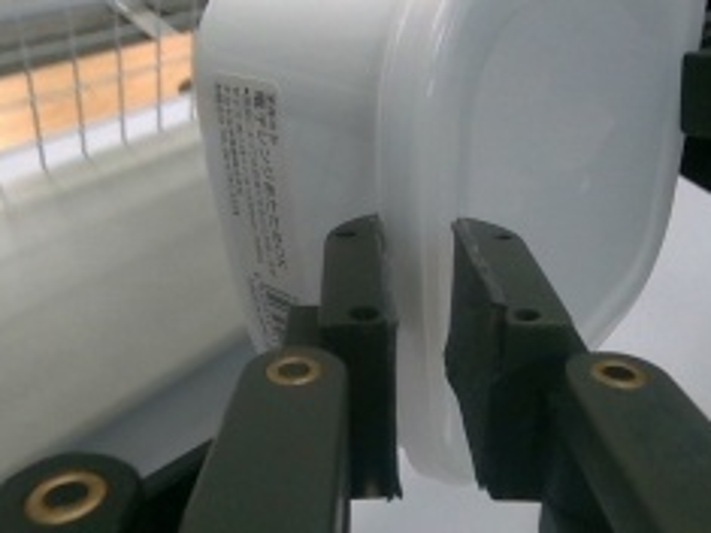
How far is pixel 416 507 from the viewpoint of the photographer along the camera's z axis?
0.293m

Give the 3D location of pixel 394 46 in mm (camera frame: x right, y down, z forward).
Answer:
(7, -38, 114)

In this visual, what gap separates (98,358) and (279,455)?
262 millimetres

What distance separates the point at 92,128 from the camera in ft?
1.375

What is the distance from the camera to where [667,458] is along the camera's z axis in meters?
0.061

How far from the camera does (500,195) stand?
6.01 inches

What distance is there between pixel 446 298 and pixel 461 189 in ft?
0.073

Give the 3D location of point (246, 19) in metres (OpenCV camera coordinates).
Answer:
(-0.025, -0.057, 0.154)

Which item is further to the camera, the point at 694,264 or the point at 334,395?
the point at 694,264

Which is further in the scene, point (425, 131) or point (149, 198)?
point (149, 198)

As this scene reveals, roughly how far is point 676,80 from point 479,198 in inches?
2.88

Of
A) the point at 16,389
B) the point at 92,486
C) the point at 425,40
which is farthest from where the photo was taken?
the point at 16,389

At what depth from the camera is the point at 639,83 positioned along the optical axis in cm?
16.8

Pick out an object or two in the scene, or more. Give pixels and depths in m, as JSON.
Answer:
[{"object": "white rounded-square plastic container", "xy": [461, 125], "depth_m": 0.122}]

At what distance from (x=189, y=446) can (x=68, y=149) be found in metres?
0.212

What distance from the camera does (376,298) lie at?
9.0cm

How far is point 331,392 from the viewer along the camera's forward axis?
7.1 cm

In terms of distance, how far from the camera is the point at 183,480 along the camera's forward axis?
71mm
